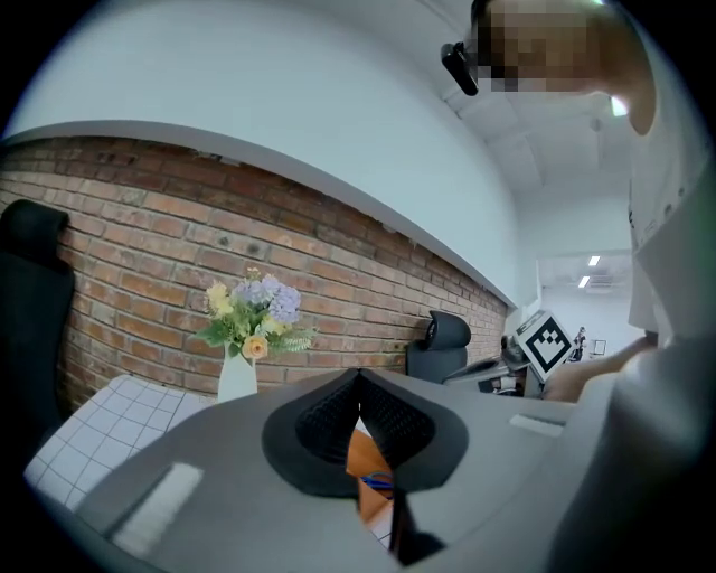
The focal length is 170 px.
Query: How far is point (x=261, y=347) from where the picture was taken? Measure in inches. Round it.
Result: Roughly 9 inches.
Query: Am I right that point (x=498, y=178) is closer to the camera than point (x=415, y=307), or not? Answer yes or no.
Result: No
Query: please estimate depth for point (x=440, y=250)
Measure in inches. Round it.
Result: Around 28 inches.
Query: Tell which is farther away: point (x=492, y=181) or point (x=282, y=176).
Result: It's point (x=492, y=181).
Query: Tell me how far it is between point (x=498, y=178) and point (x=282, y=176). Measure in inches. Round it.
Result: ~81 inches
